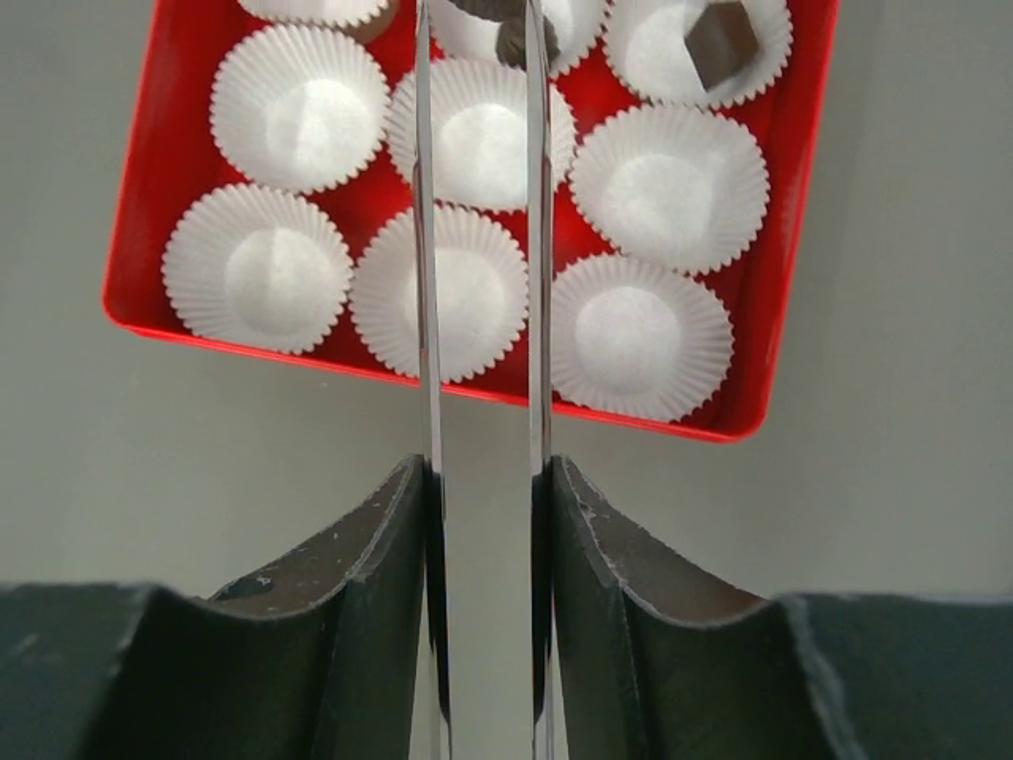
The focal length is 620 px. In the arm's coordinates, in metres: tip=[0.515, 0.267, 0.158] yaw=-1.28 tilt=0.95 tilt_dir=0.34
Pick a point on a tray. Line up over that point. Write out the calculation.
Tray: pixel (174, 159)
Spot straight below the gripper: (513, 453)
Error right in the picture ≈ -0.137 m
Error up in the picture ≈ 0.119 m
Picture right, in the arm's axes = (cos(yaw), sin(yaw)) = (cos(-1.28), sin(-1.28)) = (0.287, -0.958)
Picture up, in the arm's axes = (-sin(yaw), cos(yaw)) = (0.958, 0.287)
Move = error right × picture right + error up × picture up = -0.137 × (0.287, -0.958) + 0.119 × (0.958, 0.287) = (0.075, 0.165) m
Target = tip + move = (0.515, 0.267) + (0.075, 0.165) = (0.590, 0.432) m
Distance to move = √(0.075² + 0.165²) = 0.181 m
Lined up before moving (within 0.02 m)? 0.181 ≥ 0.02, so no
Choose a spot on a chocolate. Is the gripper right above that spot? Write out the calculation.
Chocolate: pixel (722, 43)
Spot straight below the gripper: (513, 453)
Error right in the picture ≈ 0.088 m
Error up in the picture ≈ 0.172 m
Picture right, in the arm's axes = (cos(yaw), sin(yaw)) = (cos(-1.28), sin(-1.28)) = (0.287, -0.958)
Picture up, in the arm's axes = (-sin(yaw), cos(yaw)) = (0.958, 0.287)
Move = error right × picture right + error up × picture up = 0.088 × (0.287, -0.958) + 0.172 × (0.958, 0.287) = (0.190, -0.035) m
Target = tip + move = (0.515, 0.267) + (0.190, -0.035) = (0.705, 0.232) m
Distance to move = √(0.190² + (-0.035)²) = 0.193 m
Lined up (within 0.02 m)? 0.193 ≥ 0.02, so no
